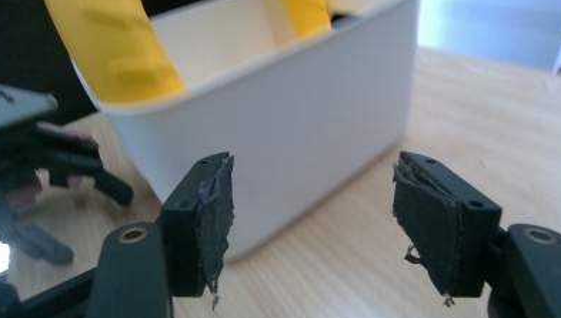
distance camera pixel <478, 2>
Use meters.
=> 1.394 m.
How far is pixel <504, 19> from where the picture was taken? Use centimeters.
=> 133.7 cm.
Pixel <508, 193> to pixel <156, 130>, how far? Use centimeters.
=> 27.1 cm.
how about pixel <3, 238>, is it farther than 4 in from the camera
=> Yes.
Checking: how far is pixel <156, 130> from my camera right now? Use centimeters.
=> 16.4 cm.
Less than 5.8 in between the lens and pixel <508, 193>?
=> No.
